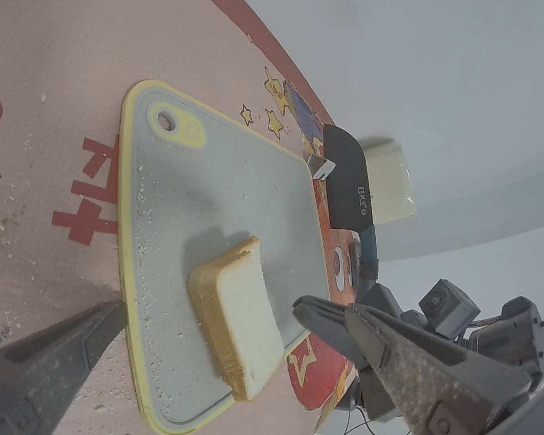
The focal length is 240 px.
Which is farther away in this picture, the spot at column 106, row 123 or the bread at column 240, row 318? bread at column 240, row 318
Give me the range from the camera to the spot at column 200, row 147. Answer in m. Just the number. 0.142
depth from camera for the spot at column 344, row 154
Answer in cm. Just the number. 34.8
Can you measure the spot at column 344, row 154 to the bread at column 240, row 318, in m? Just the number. 0.296
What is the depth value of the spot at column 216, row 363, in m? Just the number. 0.125
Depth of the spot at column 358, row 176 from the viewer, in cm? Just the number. 34.5
